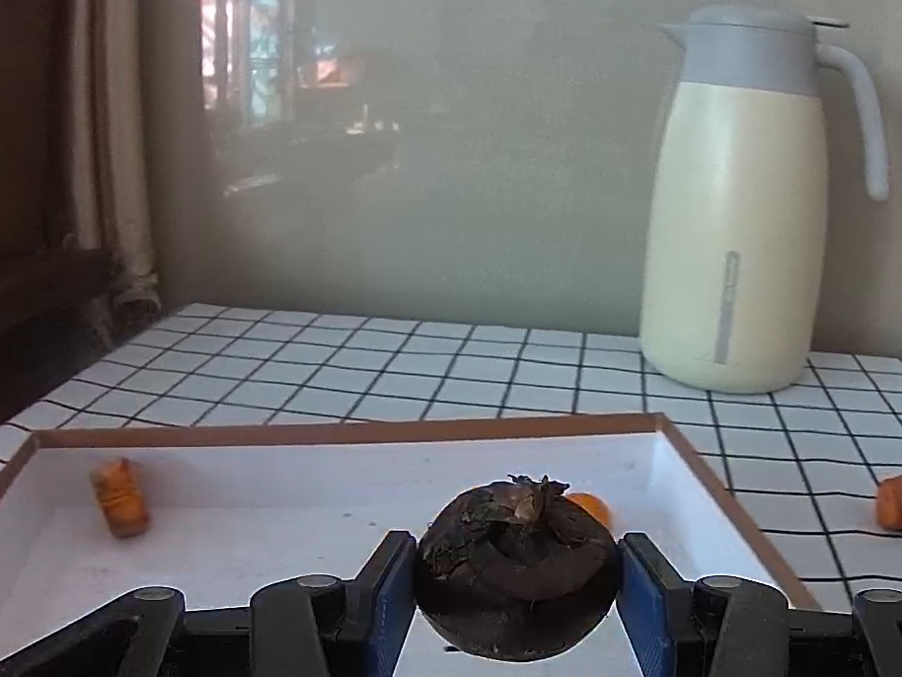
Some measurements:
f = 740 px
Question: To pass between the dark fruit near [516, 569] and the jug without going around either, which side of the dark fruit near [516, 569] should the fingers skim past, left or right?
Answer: right

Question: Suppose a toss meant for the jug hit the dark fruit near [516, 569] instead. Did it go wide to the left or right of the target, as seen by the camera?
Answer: left

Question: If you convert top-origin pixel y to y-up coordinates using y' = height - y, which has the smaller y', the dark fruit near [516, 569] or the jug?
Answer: the dark fruit

